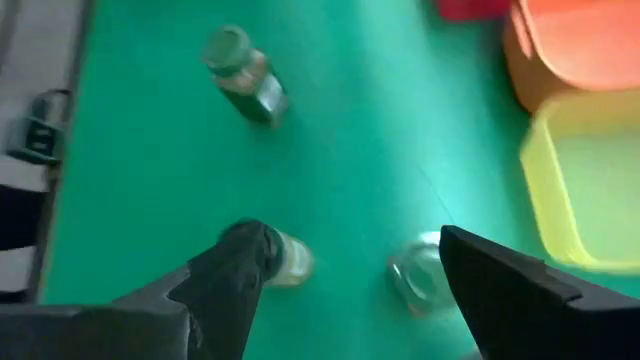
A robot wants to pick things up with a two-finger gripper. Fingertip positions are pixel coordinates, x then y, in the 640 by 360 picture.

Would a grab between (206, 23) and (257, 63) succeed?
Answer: No

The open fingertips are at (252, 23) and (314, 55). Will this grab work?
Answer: No

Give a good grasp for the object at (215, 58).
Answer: [[219, 112], [259, 31]]

